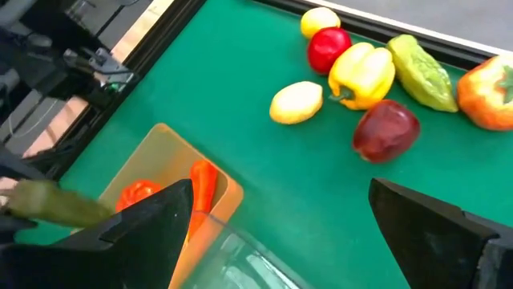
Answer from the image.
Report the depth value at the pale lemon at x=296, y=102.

14.5 inches

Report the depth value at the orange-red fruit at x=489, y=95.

10.9 inches

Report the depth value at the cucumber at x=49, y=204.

8.8 inches

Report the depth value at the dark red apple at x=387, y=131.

11.8 inches

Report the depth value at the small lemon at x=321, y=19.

16.1 inches

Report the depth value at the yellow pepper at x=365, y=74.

12.8 inches

